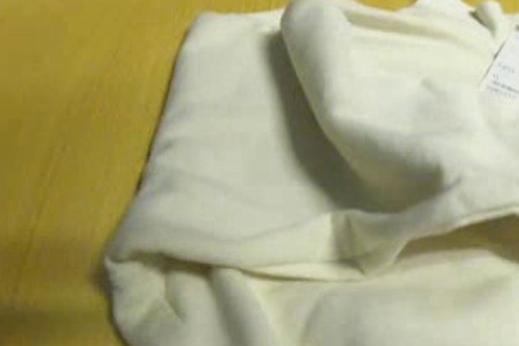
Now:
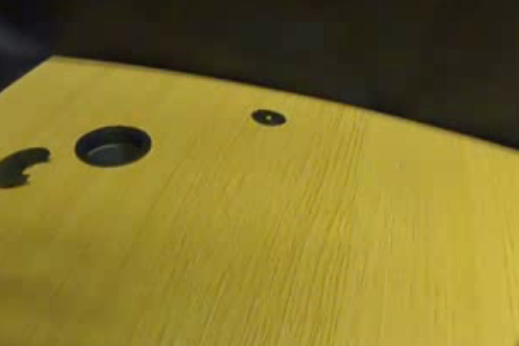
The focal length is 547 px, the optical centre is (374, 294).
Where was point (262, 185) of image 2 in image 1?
out of view
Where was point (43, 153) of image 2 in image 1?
out of view
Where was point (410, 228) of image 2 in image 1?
out of view
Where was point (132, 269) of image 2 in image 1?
[164, 5]
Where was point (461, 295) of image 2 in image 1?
out of view
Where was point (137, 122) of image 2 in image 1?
out of view
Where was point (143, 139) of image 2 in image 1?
out of view
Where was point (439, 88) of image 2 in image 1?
out of view
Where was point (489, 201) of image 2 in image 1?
out of view
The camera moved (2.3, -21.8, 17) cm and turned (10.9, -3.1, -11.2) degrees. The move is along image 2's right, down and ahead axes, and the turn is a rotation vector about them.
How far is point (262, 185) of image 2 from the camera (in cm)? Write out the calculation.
Same point in image 1: out of view, so can't triangulate
Estimated depth ≈ 35.2 cm
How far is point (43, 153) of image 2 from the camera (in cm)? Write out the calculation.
Same point in image 1: out of view, so can't triangulate
Estimated depth ≈ 32.7 cm
